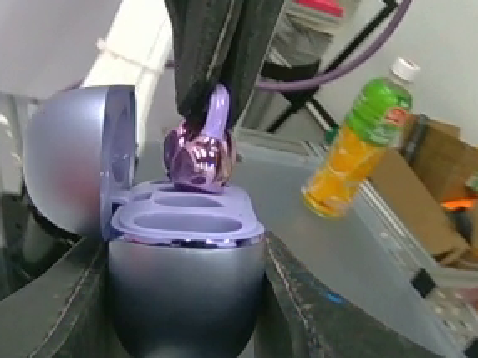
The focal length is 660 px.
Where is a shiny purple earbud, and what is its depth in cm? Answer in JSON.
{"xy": [199, 161], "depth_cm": 13.9}
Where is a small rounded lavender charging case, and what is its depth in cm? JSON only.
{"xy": [184, 250], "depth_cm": 10.4}
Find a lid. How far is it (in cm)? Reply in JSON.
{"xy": [403, 69], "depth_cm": 76.2}
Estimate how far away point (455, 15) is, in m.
2.620
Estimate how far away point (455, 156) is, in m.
2.175
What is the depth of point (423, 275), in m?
0.789
